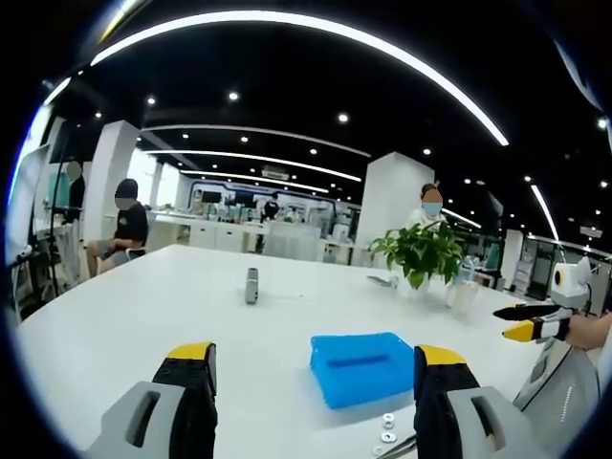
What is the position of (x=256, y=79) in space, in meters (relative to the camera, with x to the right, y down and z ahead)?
(-0.759, -2.111, 1.776)

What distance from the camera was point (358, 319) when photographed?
1.687 feet

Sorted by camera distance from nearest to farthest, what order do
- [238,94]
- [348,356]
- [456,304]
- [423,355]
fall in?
[423,355] → [348,356] → [456,304] → [238,94]

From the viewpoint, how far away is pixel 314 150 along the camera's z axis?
155.53 inches

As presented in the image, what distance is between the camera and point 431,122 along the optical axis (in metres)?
2.019

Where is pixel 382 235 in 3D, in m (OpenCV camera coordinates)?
(0.926, -0.190, 2.802)

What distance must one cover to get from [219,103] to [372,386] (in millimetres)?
3465

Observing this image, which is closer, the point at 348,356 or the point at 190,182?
the point at 348,356

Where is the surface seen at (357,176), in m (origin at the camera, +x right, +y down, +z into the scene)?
(0.945, -1.732, 4.551)

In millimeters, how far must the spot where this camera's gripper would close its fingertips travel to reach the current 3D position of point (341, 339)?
225

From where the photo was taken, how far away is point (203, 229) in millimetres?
2283

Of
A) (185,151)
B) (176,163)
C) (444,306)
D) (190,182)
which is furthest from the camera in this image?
(190,182)

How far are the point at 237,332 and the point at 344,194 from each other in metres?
5.116

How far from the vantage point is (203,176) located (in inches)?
184.48

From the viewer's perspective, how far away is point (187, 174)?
467.1 cm

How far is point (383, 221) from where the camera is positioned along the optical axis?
2.800 metres

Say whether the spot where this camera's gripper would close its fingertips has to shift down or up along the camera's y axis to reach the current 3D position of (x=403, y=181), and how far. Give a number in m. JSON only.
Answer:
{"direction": "up", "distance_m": 1.067}

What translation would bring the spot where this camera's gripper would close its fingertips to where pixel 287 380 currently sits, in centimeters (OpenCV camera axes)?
(-4.9, 13.8, 14.0)

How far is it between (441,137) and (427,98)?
828mm

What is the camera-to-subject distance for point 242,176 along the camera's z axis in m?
4.802

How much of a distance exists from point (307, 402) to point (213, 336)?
0.213 meters

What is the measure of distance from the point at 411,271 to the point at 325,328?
1.405ft

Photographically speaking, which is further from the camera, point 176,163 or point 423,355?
point 176,163

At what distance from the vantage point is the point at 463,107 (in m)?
1.469

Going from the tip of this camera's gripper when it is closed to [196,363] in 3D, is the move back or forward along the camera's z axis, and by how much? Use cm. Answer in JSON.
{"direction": "back", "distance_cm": 4.4}

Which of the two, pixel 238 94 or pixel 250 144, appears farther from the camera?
pixel 250 144

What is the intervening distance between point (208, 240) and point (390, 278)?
7.295 ft
